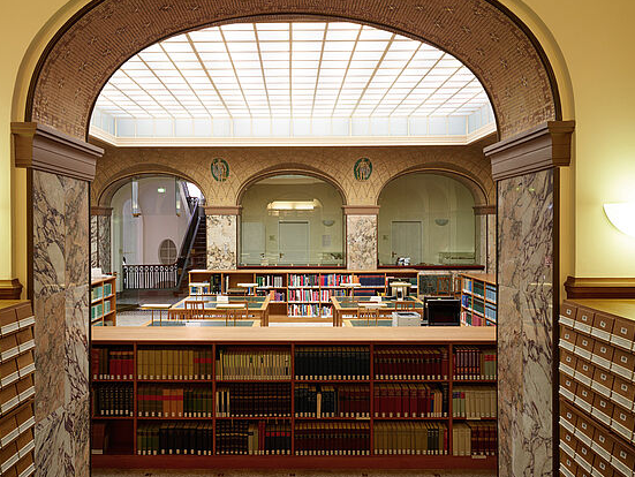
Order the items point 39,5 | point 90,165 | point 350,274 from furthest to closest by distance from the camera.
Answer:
point 350,274 > point 90,165 > point 39,5

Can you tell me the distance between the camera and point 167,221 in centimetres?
2060

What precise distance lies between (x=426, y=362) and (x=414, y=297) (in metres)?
6.63

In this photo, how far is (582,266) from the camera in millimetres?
3111

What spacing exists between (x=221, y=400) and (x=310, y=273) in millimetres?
7667

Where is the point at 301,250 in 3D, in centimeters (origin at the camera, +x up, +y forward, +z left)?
(-42, 1782, 58)

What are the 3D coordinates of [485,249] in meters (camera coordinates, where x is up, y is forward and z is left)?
(-0.28, 13.22, -4.34)

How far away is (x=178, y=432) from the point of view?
4.84 meters

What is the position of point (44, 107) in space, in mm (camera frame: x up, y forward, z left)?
(867, 3246, 1809)

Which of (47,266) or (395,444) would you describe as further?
(395,444)

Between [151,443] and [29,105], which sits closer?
[29,105]

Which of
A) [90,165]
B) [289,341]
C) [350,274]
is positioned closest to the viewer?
[90,165]

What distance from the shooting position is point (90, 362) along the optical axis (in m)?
3.95

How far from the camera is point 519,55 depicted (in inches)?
132

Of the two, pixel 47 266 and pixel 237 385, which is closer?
pixel 47 266

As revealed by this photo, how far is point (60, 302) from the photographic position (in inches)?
137

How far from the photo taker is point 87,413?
386cm

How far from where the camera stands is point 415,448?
496 cm

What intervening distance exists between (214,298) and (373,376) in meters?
6.04

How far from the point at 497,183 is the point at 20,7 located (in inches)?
141

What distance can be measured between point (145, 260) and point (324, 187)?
828cm

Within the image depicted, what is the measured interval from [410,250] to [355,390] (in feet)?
43.4

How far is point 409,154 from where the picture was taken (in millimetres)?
12927
